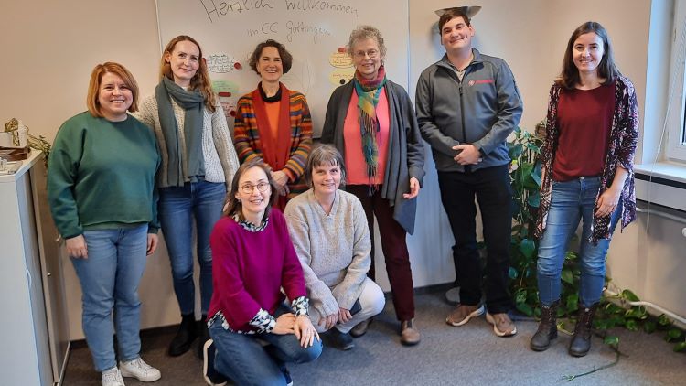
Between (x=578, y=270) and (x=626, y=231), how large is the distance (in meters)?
0.32

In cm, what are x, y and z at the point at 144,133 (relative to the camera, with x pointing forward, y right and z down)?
(236, -82, -25)

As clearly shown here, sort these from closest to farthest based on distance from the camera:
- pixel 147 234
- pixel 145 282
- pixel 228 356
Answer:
pixel 228 356, pixel 147 234, pixel 145 282

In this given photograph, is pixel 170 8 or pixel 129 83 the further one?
pixel 170 8

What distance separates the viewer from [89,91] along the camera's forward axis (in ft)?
7.32

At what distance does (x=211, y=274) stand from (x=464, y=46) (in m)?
1.60

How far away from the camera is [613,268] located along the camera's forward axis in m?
3.06

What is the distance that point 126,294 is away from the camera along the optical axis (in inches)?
94.2

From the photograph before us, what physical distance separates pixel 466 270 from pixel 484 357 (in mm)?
491

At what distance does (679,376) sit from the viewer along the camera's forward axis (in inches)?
91.9

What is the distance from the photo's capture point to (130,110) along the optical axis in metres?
2.33

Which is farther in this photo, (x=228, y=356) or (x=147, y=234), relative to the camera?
(x=147, y=234)

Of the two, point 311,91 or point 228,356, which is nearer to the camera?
point 228,356

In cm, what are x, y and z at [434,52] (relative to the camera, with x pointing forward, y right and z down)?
(318, 51, -78)

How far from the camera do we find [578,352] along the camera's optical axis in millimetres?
2525

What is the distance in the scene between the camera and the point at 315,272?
248cm

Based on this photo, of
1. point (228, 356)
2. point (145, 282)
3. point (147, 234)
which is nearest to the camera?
point (228, 356)

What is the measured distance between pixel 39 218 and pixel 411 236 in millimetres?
1934

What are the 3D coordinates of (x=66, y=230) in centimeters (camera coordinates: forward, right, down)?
(218, -105, 14)

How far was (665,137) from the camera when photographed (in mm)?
2855

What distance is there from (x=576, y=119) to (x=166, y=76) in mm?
1763

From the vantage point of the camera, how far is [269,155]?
2672 millimetres

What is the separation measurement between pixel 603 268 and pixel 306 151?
1.44m
